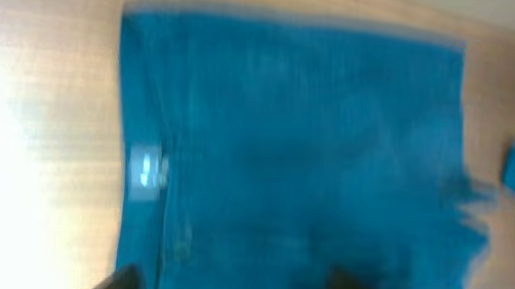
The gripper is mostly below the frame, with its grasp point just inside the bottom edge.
Operator: you're the gripper. is the blue fabric at (299,114) less than 0.8 meters from your fingertips?
Robot: Yes.
